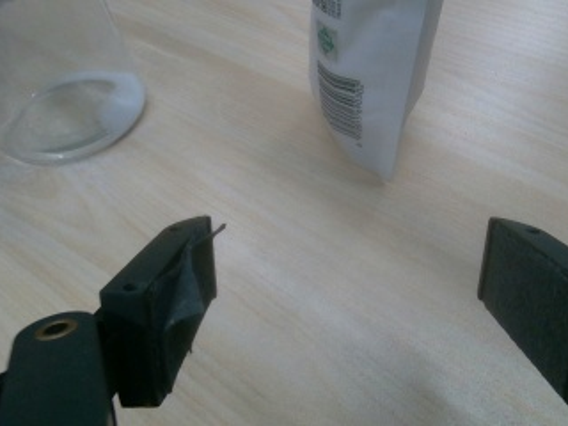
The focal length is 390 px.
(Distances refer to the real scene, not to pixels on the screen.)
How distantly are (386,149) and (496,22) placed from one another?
0.167 meters

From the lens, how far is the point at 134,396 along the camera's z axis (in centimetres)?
7.1

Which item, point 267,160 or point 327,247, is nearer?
point 327,247

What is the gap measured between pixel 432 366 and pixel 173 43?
248 mm

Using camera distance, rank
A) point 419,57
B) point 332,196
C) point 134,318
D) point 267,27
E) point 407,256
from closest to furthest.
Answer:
1. point 134,318
2. point 419,57
3. point 407,256
4. point 332,196
5. point 267,27

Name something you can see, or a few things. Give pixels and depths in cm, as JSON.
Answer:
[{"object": "jar", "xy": [52, 80], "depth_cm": 20.2}]

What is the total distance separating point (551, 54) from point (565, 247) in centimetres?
21.1

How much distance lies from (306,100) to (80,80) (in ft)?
0.388

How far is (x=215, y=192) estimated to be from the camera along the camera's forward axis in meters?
0.182

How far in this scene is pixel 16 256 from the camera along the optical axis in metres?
0.171

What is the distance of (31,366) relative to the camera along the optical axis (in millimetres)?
57

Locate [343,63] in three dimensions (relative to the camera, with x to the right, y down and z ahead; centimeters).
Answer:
(2.2, -5.6, 14.3)

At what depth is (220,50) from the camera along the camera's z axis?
0.831 feet

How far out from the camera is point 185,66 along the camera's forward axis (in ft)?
0.806

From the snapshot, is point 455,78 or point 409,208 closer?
point 409,208

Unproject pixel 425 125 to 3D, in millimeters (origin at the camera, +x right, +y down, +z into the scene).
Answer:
(74, -46, 196)

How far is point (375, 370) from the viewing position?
128mm

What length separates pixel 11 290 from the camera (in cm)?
16.1
